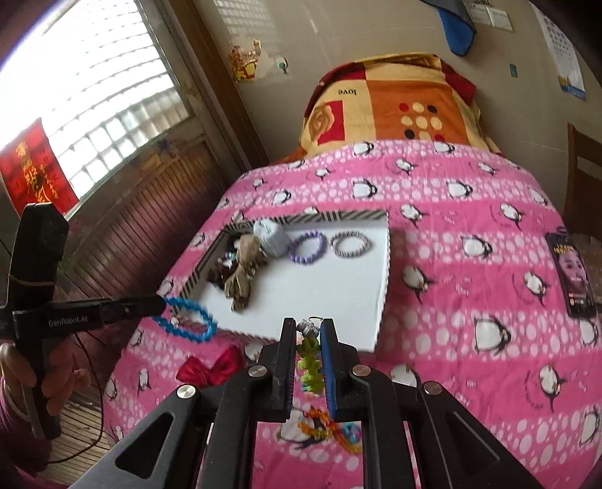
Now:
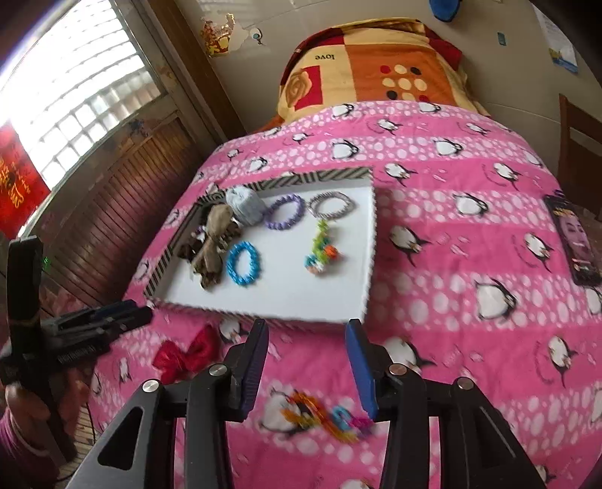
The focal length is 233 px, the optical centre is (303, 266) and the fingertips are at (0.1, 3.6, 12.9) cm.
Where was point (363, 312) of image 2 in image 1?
[375, 342]
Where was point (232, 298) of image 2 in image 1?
[259, 322]
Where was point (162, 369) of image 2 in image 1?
[185, 382]
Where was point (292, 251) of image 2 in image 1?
[314, 284]
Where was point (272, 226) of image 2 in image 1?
[296, 259]
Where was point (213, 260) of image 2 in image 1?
[244, 285]
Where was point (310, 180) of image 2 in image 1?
[332, 219]
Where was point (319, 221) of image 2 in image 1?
[339, 258]
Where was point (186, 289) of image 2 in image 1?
[213, 311]
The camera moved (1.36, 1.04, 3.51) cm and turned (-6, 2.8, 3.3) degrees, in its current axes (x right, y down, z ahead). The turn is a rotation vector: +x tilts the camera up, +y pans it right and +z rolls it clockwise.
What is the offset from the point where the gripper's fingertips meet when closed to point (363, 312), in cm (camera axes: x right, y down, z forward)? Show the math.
Same point in image 1: (375, 342)
Lens distortion: small
Without the rotation = (375, 342) rotated by (6, -2.8, -3.3) degrees = (364, 311)
Shift in x = 364 - 363 = 1 px, too small to triangulate
Depth by eye ≈ 18.2 cm
Right of the camera ≈ 4.9 cm
Down from the camera ≈ 3.7 cm
Offset = (right, down, depth) - fingertips = (4.9, 3.7, 18.2) - (0.1, 3.6, 12.9) = (4.8, 0.1, 5.3) cm
Between the fingers? no
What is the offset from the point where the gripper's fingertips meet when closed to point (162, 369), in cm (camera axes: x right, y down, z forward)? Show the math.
Same point in image 1: (185, 382)
Lens distortion: too large to triangulate
Depth by eye ≈ 23.7 cm
Right of the camera ≈ -18.1 cm
Down from the camera ≈ 13.2 cm
Offset = (right, down, depth) - fingertips = (-18.1, 13.2, 23.7) - (0.1, 3.6, 12.9) = (-18.2, 9.6, 10.8) cm
Between the fingers? no
